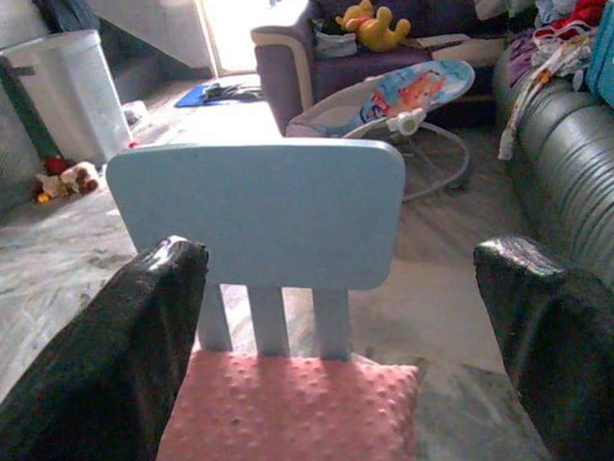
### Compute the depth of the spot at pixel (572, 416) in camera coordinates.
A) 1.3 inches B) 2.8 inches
B)

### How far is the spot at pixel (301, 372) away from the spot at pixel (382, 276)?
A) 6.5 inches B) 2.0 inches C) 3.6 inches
A)

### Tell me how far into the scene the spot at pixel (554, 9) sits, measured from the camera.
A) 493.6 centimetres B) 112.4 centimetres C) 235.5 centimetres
B)

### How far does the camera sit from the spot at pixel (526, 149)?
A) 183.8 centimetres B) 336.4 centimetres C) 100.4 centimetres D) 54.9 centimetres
C)

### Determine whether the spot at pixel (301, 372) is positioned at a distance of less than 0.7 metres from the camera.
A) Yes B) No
A)

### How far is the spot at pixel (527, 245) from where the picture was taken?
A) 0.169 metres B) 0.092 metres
B)

